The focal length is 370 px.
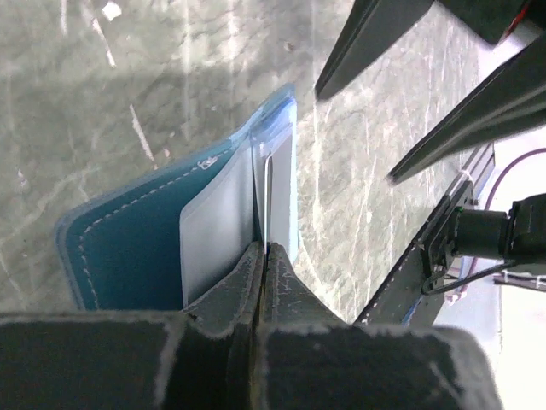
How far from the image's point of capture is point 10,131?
5.00 inches

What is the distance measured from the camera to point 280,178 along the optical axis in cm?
15.0

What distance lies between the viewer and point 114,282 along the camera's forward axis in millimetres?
110

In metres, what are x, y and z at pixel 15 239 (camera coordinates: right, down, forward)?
(-0.089, 0.012, 0.130)

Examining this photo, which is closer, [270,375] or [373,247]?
[270,375]

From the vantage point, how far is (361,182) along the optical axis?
30.9 centimetres

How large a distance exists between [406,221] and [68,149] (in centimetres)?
33.2

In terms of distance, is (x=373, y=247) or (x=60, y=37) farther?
(x=373, y=247)

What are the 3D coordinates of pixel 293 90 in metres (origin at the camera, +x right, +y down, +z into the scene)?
(0.014, -0.073, 0.236)

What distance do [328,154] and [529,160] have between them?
0.573 metres

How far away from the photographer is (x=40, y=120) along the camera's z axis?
0.133m

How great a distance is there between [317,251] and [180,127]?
0.450 ft

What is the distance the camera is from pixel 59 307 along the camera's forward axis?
141mm

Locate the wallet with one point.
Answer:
(129, 248)

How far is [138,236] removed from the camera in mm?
112

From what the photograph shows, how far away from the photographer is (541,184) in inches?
25.77

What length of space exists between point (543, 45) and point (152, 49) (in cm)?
14.9

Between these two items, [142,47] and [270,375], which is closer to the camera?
[270,375]
